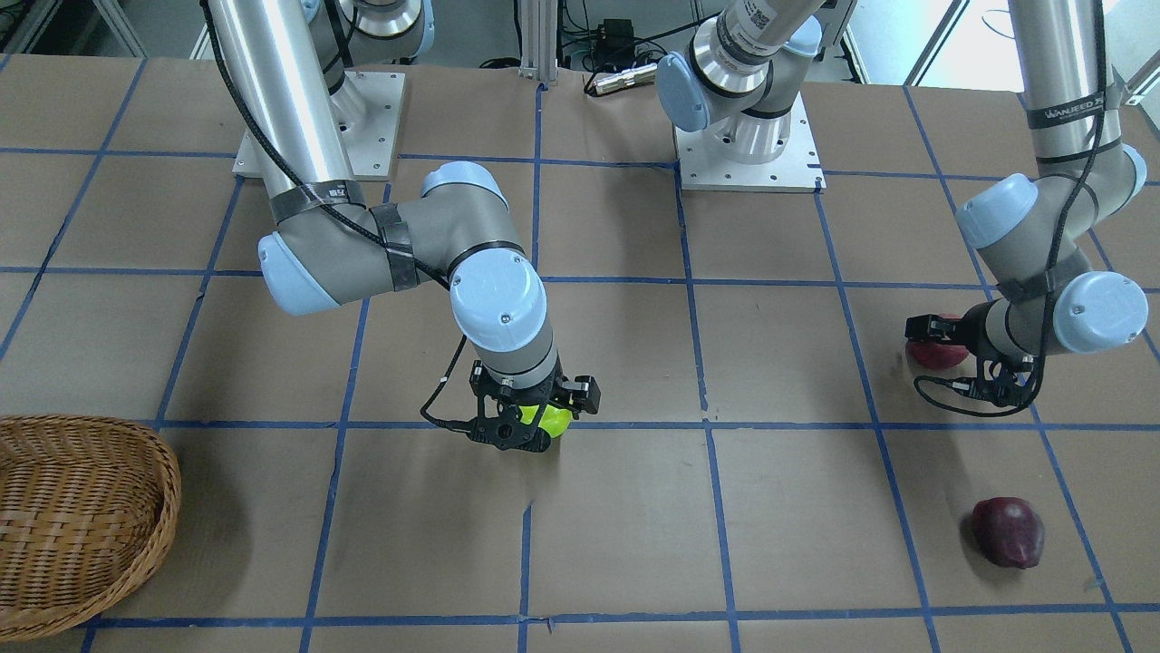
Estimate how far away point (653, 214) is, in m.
1.044
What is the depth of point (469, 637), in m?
0.720
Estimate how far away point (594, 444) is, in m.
0.840
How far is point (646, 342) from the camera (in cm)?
92.6
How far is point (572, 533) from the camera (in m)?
0.783
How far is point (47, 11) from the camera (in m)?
2.355
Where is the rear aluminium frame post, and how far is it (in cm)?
(538, 62), 116.0 cm
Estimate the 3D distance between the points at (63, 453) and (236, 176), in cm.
48.7
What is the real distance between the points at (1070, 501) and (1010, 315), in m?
0.332
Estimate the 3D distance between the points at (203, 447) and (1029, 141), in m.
1.454
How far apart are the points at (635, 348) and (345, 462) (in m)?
0.421
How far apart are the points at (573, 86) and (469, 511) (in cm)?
80.2
